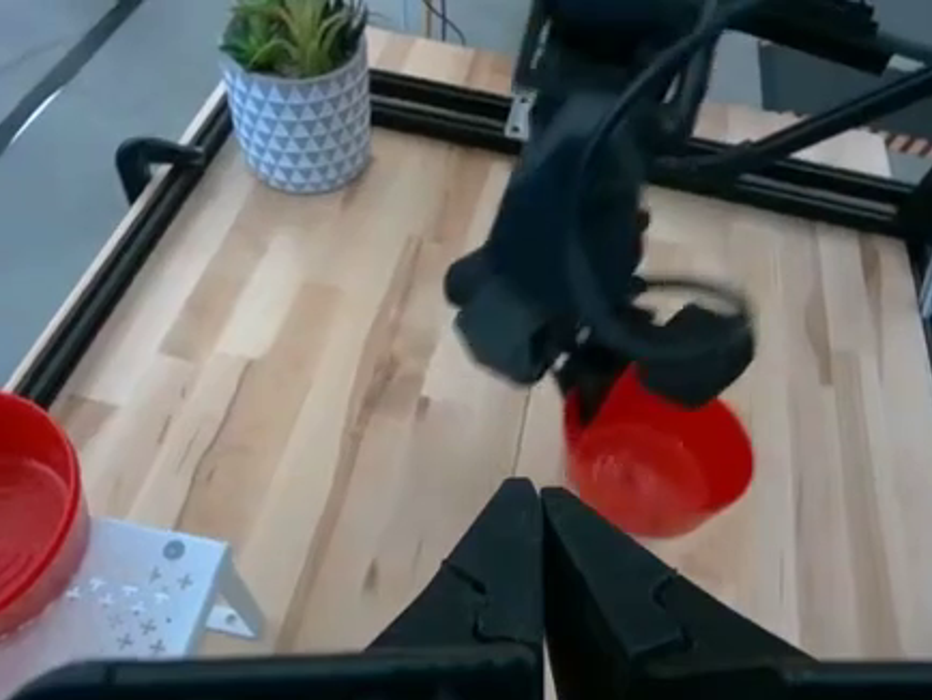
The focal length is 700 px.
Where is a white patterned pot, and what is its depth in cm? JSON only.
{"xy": [301, 119], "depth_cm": 61.3}
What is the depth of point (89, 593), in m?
0.329
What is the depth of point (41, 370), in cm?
53.6
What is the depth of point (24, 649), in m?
0.313
